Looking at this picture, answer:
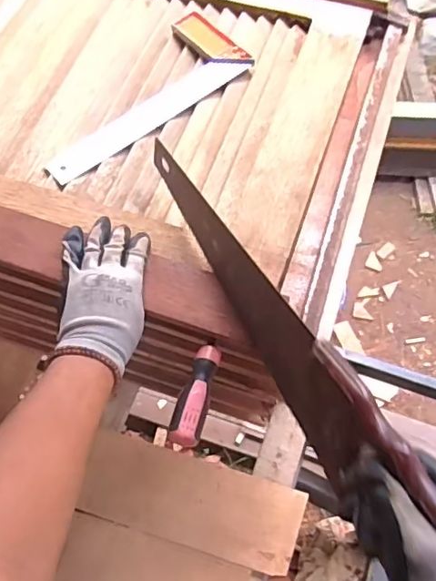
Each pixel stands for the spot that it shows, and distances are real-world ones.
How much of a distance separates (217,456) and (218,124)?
1378 mm

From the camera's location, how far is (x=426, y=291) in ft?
7.09

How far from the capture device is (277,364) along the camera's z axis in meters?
0.48

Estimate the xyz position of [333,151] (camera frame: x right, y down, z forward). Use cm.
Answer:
(14.3, -17.1, 71.5)

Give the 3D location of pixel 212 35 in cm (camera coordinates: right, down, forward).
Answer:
(-1.1, -32.5, 73.4)

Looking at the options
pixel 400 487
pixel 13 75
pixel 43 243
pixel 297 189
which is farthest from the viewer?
pixel 13 75

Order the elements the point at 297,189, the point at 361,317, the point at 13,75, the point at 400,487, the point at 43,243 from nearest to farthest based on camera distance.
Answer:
1. the point at 400,487
2. the point at 43,243
3. the point at 297,189
4. the point at 13,75
5. the point at 361,317

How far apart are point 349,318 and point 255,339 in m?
1.68

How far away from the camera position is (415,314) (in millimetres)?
2121

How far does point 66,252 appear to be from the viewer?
1.734 ft

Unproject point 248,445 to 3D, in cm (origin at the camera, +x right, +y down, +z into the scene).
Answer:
(10.4, 53.2, 176.9)

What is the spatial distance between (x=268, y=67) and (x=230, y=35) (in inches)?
3.23

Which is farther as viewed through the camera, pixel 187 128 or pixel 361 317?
pixel 361 317

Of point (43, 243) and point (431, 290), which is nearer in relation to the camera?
point (43, 243)

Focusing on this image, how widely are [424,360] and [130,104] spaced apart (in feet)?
5.48

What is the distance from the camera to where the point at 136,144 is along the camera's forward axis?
0.66m

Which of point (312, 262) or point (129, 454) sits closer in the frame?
point (312, 262)

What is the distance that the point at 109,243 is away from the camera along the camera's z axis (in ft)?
1.75

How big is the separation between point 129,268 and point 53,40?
410 millimetres

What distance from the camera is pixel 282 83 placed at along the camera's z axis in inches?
28.48

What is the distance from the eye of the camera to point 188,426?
47.2cm

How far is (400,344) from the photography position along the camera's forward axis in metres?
2.06

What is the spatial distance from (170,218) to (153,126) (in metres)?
0.14
